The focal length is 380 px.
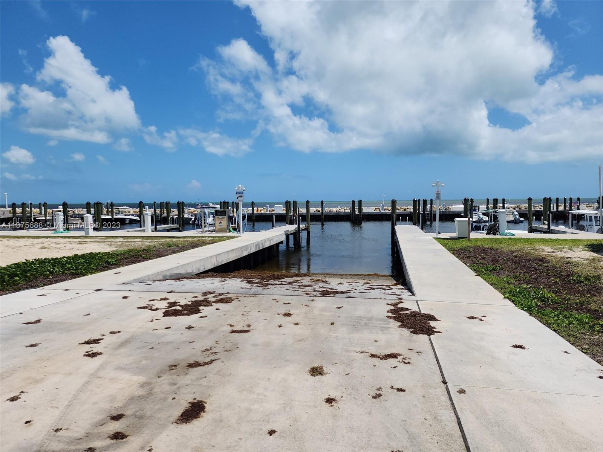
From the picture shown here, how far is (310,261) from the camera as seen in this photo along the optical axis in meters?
18.5

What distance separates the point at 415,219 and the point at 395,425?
30621 mm

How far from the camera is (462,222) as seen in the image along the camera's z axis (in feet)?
56.4

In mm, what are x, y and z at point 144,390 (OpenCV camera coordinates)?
(-1320, 1377, 3221)

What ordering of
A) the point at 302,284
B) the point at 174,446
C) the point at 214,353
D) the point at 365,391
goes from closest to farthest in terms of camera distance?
the point at 174,446, the point at 365,391, the point at 214,353, the point at 302,284

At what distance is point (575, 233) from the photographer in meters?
18.7

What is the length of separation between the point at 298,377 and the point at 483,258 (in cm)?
911

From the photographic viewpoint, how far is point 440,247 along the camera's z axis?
13.6 metres

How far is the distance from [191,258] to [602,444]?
32.3ft

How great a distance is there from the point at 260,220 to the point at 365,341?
4403cm

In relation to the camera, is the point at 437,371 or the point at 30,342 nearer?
the point at 437,371

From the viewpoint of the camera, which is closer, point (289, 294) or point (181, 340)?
point (181, 340)

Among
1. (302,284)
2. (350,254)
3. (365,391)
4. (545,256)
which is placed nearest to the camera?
(365,391)

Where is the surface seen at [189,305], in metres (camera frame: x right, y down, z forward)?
(-1.76, 1.25, 6.04)

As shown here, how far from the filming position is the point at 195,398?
308 cm

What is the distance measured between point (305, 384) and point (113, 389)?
5.30ft

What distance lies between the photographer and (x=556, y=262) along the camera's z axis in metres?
9.38

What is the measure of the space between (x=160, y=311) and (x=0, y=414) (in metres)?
2.81

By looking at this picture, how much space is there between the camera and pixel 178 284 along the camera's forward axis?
25.3 feet

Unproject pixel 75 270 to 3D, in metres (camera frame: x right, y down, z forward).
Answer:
(-5.32, 1.05, 9.04)

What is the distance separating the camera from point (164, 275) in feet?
28.7

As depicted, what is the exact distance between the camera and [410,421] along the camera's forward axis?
2742 millimetres

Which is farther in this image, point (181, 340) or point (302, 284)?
point (302, 284)
